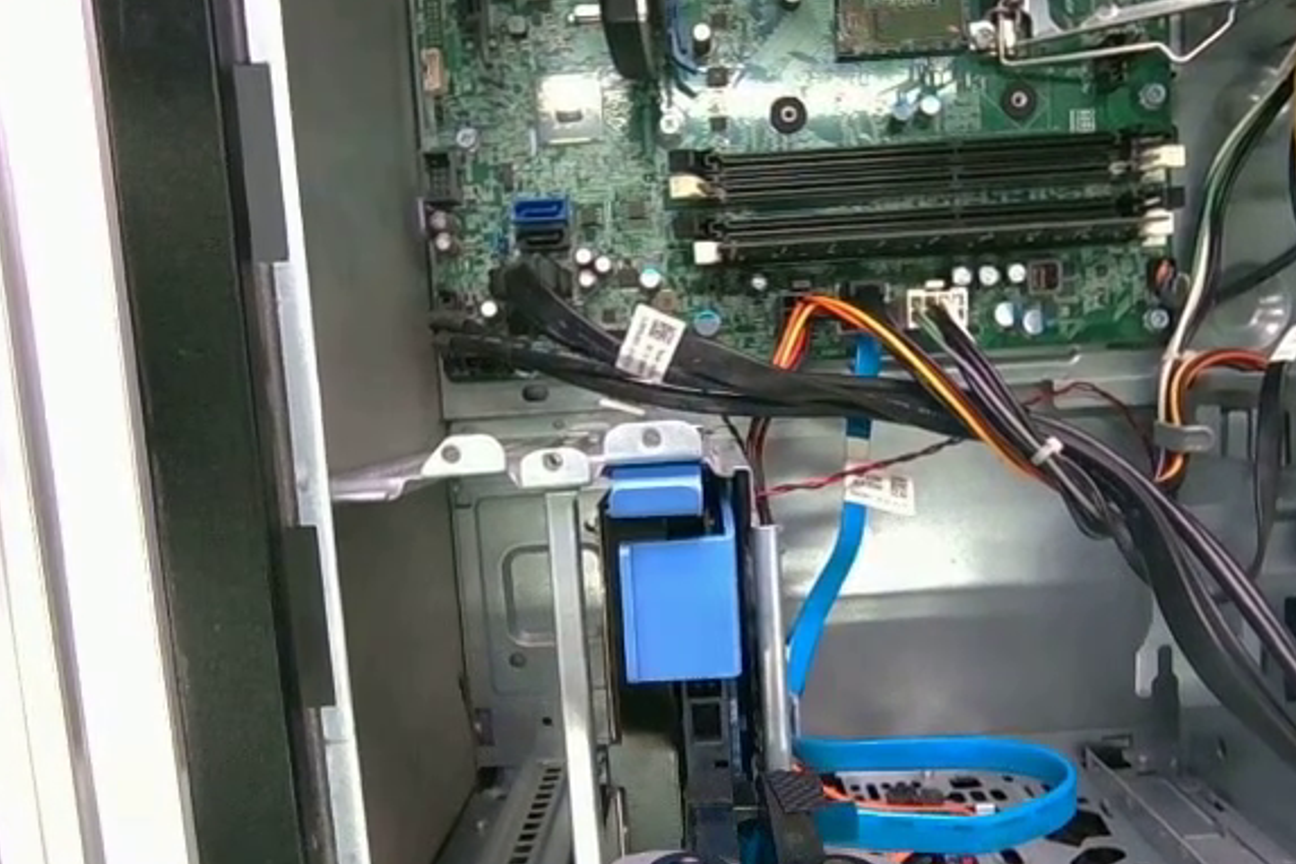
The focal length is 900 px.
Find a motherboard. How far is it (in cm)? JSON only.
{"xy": [733, 114], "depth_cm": 29.2}
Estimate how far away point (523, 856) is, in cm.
24.9
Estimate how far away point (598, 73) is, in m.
0.292
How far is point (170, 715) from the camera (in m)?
0.150
